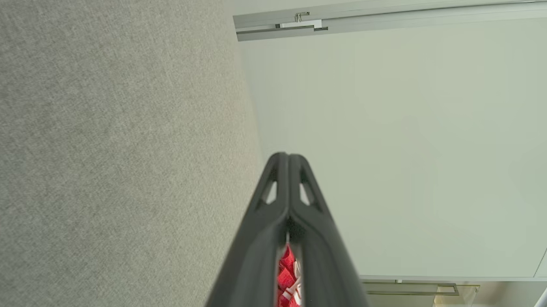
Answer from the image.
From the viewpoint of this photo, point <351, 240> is 111 cm away.
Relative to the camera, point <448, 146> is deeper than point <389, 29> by 15 cm.
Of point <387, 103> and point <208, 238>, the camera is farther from point <387, 103>.
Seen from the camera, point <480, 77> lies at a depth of 76 cm.
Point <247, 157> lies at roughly 45 cm from the camera.
